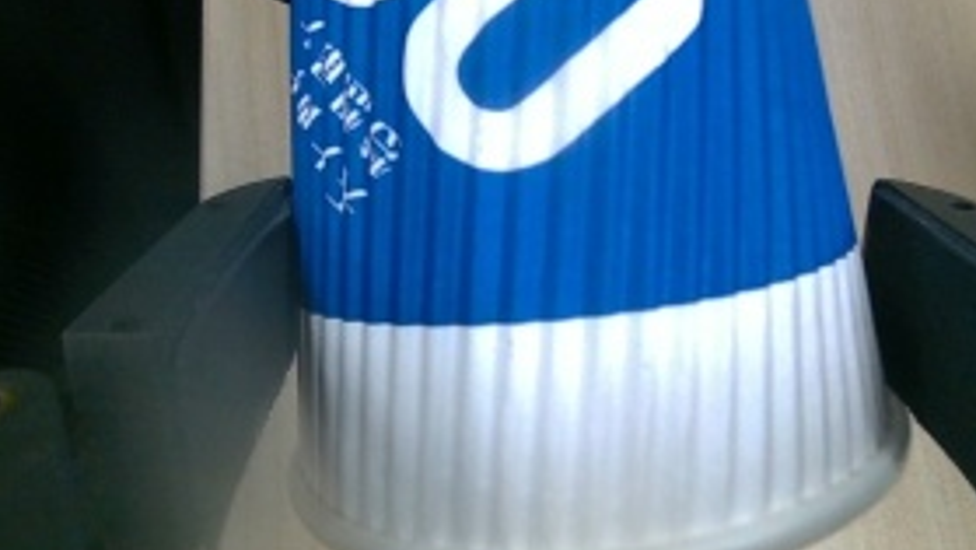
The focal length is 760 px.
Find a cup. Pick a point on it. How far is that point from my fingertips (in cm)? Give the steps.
Where the fingertips would meet: pixel (569, 218), depth ≈ 11.2 cm
Cup: pixel (599, 415), depth ≈ 5.8 cm
Forward = object depth - fingertip depth = 5.8 - 11.2 = -5.4 cm
Right of the fingertips ≈ -0.2 cm
Down from the fingertips ≈ 1.2 cm
Total distance = sqrt(forward^2 + right^2 + down^2) = sqrt((-5.4)^2 + (-0.2)^2 + 1.2^2) = 5.5 cm
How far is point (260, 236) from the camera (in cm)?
7.5
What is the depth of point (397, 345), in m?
0.063
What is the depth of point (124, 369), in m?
0.057
